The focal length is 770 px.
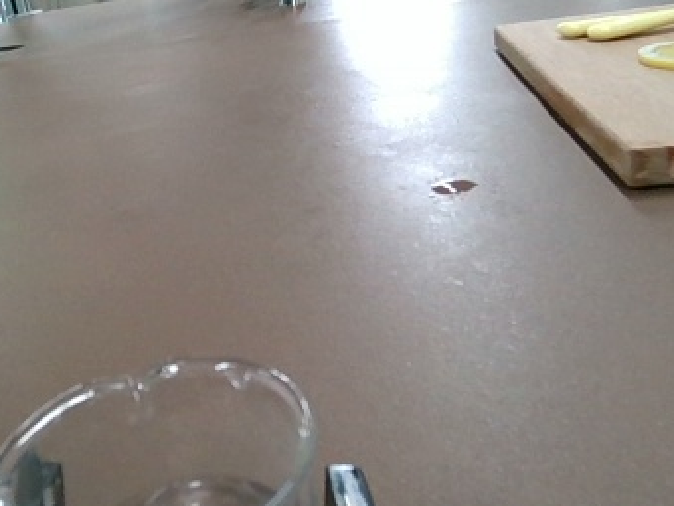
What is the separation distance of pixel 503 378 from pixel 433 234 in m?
0.103

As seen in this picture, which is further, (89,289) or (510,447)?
(89,289)

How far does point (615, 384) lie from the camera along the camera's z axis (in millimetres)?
214

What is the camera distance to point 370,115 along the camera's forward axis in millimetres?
489

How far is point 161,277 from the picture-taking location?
12.02 inches

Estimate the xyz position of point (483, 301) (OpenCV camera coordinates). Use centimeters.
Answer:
(4.7, 1.6, 26.0)

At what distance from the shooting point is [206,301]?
28.1 cm

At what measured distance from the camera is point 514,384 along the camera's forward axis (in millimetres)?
217

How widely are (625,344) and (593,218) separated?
9.1 centimetres

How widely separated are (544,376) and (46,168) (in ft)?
1.185

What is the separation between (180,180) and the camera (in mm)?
417

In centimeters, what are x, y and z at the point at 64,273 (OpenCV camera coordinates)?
(-11.7, 0.9, 31.8)

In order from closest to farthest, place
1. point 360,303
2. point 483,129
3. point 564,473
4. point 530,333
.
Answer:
point 564,473 < point 530,333 < point 360,303 < point 483,129

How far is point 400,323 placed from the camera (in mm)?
254

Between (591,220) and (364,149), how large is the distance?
0.152 meters

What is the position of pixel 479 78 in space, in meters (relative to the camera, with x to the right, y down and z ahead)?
(0.098, -0.123, 0.545)

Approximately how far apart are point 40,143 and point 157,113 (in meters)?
0.091

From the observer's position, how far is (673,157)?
0.321 meters

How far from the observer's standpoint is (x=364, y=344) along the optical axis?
24.3 centimetres

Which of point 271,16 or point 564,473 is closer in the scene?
point 564,473

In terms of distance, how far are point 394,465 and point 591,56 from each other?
361 millimetres

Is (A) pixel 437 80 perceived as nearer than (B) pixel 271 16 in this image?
Yes

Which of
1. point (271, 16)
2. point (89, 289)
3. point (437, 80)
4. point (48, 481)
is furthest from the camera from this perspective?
point (271, 16)
